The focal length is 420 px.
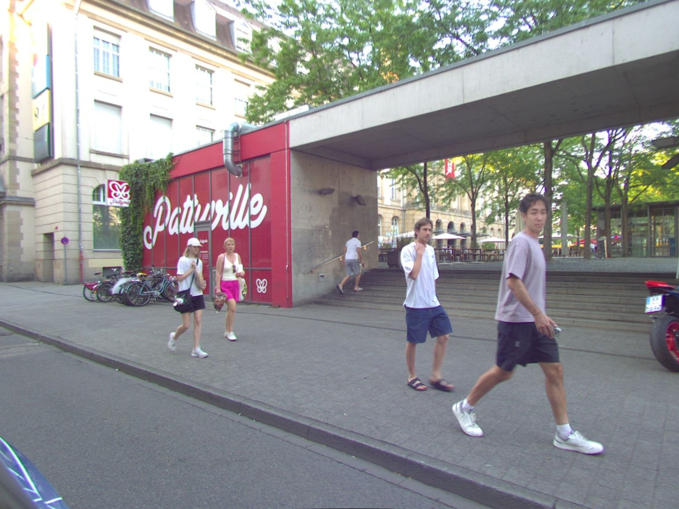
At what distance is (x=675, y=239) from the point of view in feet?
123

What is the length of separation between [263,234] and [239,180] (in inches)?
78.8

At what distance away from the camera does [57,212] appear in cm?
2615

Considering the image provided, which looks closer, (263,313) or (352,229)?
(263,313)

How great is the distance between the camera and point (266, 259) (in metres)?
12.2

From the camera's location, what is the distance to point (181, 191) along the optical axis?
15.2 metres

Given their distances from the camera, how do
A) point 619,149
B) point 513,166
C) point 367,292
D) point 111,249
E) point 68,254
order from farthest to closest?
point 513,166
point 111,249
point 68,254
point 619,149
point 367,292

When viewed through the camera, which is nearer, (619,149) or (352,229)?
(352,229)

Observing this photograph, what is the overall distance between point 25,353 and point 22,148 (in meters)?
27.7

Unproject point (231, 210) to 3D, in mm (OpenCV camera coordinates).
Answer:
(-3342, -1326, 13236)

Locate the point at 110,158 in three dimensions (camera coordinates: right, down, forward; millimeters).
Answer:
(-14566, -5916, 27504)

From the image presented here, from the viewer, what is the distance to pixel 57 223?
26126mm

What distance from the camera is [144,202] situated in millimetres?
16871

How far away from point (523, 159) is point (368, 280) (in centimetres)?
2080

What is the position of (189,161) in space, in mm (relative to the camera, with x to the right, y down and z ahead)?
(-5138, -3096, 14651)

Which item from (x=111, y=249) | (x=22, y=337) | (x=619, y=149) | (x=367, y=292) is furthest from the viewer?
(x=111, y=249)

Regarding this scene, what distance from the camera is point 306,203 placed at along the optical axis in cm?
1178

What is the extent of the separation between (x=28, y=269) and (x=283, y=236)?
2575 cm

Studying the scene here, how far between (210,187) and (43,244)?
20632 mm

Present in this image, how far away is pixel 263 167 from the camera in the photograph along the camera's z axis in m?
12.3

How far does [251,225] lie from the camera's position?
41.3 ft

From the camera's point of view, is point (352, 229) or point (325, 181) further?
point (352, 229)

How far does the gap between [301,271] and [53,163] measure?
2336 centimetres
